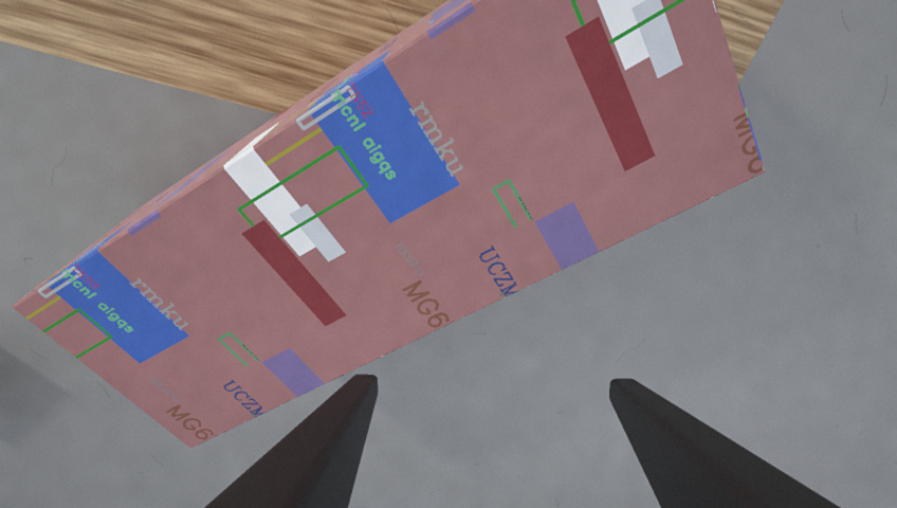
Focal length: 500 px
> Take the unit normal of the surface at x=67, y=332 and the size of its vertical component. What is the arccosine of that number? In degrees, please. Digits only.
0
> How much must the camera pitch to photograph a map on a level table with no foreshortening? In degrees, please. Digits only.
30
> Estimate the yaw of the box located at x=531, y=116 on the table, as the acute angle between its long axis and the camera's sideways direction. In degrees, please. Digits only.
31
